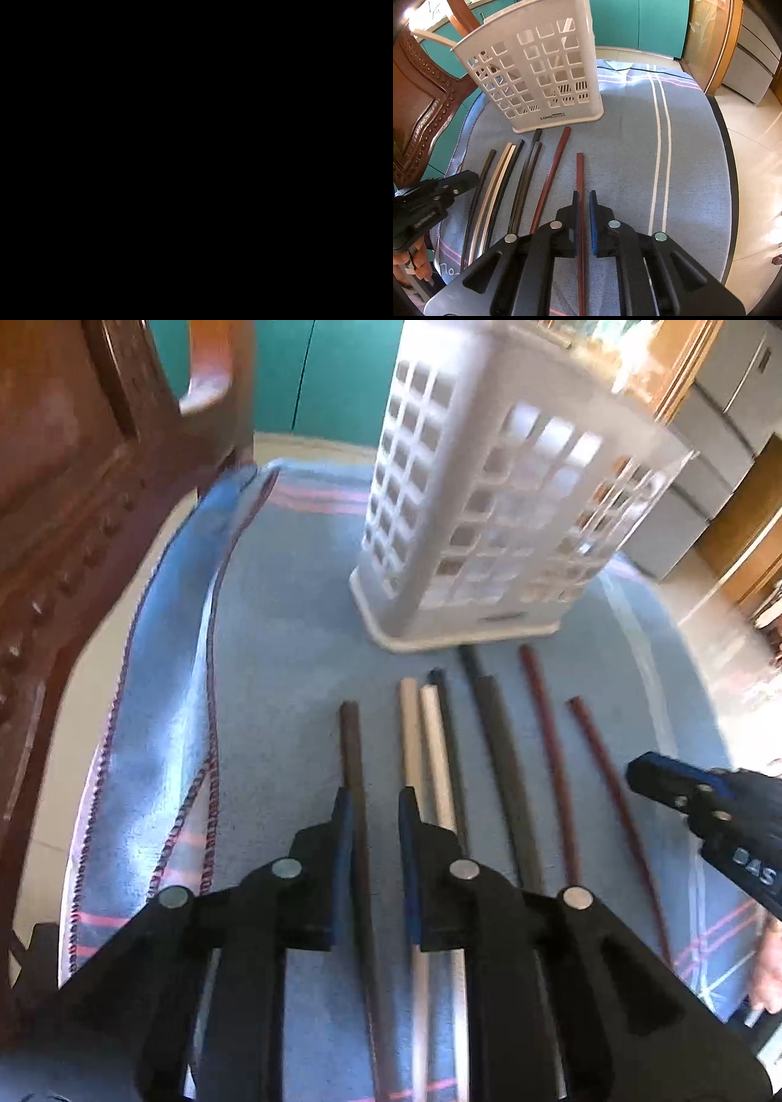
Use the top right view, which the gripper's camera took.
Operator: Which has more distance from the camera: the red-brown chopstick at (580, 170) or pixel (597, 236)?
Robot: The red-brown chopstick at (580, 170)
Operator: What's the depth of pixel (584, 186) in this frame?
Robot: About 0.147 metres
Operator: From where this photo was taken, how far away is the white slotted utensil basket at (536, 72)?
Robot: About 0.132 metres
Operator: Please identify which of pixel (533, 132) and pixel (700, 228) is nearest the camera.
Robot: Pixel (700, 228)
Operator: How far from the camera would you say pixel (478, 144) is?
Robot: About 0.195 metres
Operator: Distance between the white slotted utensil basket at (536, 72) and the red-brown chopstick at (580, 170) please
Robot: About 0.113 metres
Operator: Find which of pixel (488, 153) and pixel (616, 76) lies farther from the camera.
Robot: Pixel (616, 76)
